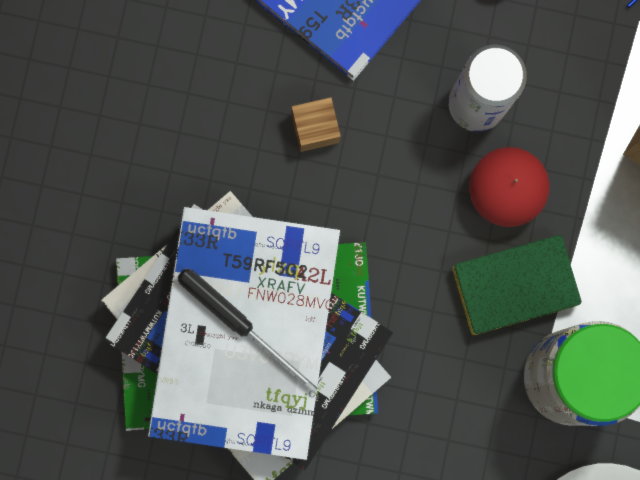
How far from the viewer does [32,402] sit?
59.59 inches

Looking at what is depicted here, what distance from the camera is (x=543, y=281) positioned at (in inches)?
59.62

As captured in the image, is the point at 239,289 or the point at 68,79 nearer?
the point at 239,289

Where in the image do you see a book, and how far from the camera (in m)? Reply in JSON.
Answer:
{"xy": [229, 367], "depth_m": 1.441}

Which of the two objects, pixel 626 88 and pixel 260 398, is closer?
pixel 260 398

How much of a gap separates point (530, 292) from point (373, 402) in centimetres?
17.2

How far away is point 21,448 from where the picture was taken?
1.509m

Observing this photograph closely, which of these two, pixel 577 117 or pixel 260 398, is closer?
pixel 260 398

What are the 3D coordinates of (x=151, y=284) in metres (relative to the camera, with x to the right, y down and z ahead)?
(-0.148, 0.039, 1.479)

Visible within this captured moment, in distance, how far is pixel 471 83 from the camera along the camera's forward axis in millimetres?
1420

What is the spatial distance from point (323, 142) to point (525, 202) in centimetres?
19.0

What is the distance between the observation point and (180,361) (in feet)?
4.725

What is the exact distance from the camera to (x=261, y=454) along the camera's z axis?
147.6 centimetres

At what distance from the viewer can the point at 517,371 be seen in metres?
1.530

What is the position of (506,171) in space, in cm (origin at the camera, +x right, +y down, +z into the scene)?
(16.4, -6.0, 148.4)

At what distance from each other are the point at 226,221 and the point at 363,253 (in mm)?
140

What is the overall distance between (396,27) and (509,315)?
0.939 feet

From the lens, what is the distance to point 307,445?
1.436 metres

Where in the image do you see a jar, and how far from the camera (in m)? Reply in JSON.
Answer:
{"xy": [585, 374], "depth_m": 1.378}
